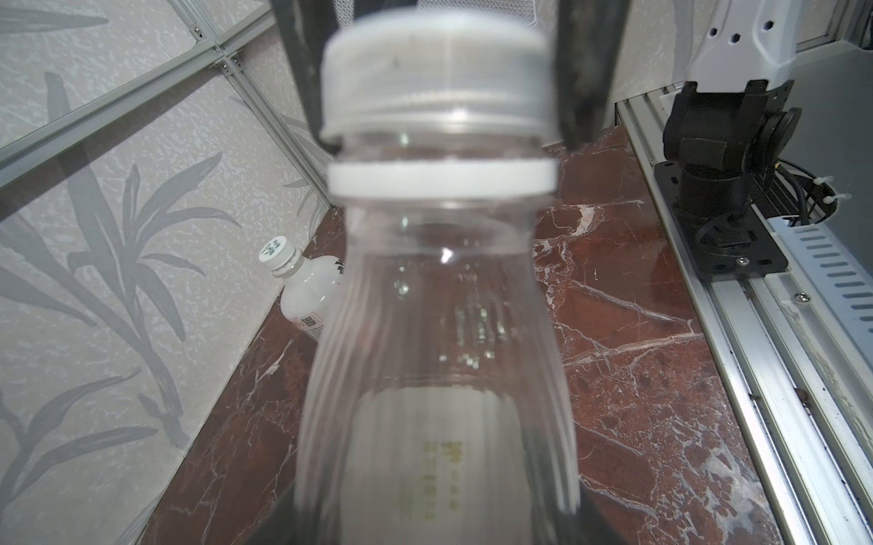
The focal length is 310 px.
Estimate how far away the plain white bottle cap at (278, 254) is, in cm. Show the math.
Actual span ≈ 3.2 cm
Opposite edges: (267, 243), (293, 269)
Apparent span = sqrt((293 - 267)^2 + (269 - 243)^2) = 37 px
Distance = focal length * actual span / apparent span = 310 * 3.2 / 37 = 26.8 cm
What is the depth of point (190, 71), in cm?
57.8
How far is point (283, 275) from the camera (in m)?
0.28
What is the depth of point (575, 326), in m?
0.36
